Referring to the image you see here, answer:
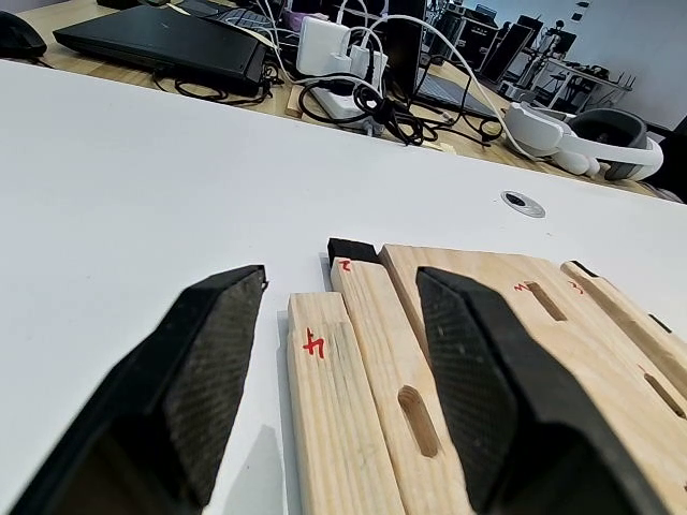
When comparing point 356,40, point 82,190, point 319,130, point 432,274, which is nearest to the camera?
point 432,274

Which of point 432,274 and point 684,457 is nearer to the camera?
point 432,274

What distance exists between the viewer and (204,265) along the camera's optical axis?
0.662ft

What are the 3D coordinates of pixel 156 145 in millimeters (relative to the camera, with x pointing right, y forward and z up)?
(-161, 286, 105)

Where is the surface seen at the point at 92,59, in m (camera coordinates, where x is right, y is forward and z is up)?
(-0.311, 0.404, 0.259)

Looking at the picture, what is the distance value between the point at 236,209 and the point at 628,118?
0.759m

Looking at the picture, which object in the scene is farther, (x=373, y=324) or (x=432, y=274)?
(x=373, y=324)

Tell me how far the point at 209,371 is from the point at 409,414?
112 mm

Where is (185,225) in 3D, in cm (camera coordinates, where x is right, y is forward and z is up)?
(-10.6, 22.2, 2.7)

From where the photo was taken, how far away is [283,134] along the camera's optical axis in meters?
0.375

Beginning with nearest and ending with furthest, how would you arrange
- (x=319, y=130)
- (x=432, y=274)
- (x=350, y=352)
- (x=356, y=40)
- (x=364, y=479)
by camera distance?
(x=432, y=274) → (x=364, y=479) → (x=350, y=352) → (x=319, y=130) → (x=356, y=40)

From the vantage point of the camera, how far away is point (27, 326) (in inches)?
5.78

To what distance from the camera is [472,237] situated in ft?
1.061

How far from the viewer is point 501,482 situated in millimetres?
57

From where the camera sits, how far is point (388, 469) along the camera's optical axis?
0.410ft

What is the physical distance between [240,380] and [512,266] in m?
0.236

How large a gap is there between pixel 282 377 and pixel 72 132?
0.270 meters

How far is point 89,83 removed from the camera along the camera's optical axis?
335 millimetres

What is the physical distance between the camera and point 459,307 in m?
0.072

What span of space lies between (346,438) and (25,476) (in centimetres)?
11.3

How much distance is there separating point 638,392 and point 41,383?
30.1cm

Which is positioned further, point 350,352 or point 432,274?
point 350,352

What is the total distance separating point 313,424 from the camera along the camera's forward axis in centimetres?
12.9
